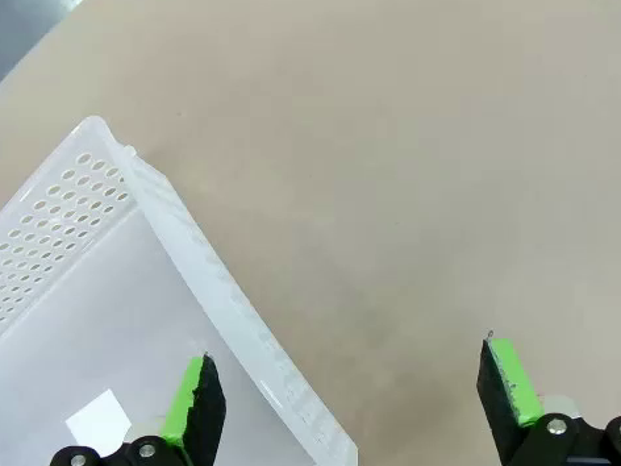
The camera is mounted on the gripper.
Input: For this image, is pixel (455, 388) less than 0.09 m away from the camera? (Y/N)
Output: N
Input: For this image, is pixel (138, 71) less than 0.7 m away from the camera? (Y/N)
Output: Y
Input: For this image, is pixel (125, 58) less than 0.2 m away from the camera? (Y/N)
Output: N
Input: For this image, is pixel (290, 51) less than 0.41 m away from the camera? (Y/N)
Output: Y
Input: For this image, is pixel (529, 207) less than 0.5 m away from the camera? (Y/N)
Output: Y
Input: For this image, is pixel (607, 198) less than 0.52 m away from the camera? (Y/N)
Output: Y
